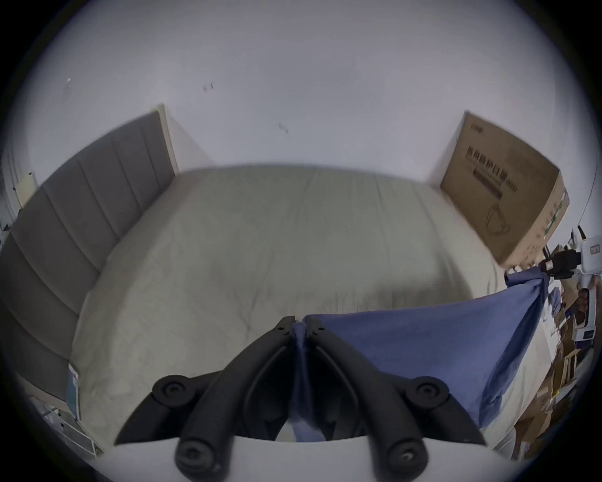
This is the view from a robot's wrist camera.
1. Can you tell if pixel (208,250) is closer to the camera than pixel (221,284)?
Nope.
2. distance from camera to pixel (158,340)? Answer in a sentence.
From the viewpoint of this photo, pixel (158,340) is 24.2 cm away.
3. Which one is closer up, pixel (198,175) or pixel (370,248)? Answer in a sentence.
Of pixel (198,175) and pixel (370,248), the camera is closer to pixel (370,248).
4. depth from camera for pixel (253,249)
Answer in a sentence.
Pixel (253,249) is at a depth of 42.2 cm.
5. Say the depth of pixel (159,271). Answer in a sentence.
Pixel (159,271) is at a depth of 35.2 cm.
